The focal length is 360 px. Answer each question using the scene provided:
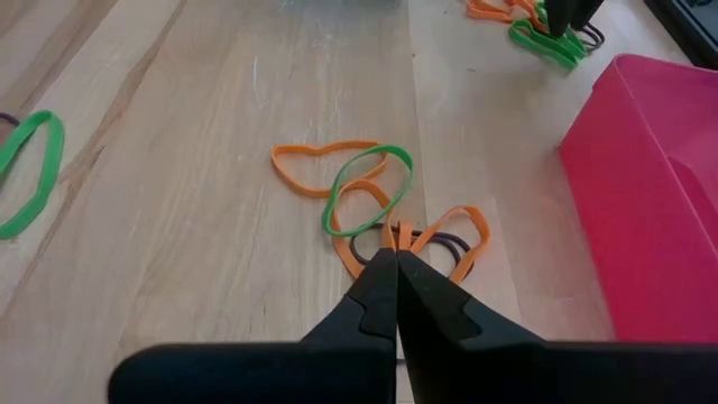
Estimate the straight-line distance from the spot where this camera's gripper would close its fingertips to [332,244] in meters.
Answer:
0.089

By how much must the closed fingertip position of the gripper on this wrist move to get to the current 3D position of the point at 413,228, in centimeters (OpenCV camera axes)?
(2.0, -0.5, 9.9)

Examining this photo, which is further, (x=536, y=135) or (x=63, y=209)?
(x=536, y=135)

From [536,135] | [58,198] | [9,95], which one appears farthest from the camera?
[536,135]

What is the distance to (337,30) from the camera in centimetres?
30.4

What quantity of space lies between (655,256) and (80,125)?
31.2 cm

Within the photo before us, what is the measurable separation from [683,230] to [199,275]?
21.8 centimetres

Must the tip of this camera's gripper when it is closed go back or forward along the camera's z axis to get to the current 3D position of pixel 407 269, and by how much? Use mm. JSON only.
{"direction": "back", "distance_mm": 17}

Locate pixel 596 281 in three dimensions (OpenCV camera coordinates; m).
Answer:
(0.136, 0.045, 0.208)

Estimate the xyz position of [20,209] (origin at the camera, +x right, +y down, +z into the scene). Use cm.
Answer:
(-16.6, 0.3, 17.6)

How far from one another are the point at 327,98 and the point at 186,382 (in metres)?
0.240

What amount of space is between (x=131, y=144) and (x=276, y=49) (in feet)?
0.419

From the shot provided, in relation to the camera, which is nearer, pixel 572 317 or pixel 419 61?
pixel 572 317

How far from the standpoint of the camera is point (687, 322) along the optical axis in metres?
0.151

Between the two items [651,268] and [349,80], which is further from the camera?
[349,80]

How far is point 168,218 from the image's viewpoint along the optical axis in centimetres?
18.7

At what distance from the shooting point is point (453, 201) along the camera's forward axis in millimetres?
224

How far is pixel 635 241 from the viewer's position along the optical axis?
0.182 m

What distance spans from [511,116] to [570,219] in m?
0.093

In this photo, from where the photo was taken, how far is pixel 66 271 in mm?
164

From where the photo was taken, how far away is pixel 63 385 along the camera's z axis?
0.141 metres

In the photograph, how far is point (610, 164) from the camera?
0.207 meters

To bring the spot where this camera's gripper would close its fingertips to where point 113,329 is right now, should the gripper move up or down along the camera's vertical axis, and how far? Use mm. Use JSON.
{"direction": "down", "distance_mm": 35}

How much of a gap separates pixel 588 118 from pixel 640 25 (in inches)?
11.19

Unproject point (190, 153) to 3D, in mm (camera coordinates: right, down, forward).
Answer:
(-99, -30, 212)

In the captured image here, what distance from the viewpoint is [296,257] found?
187 mm

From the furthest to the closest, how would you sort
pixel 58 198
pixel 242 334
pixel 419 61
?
pixel 419 61
pixel 58 198
pixel 242 334
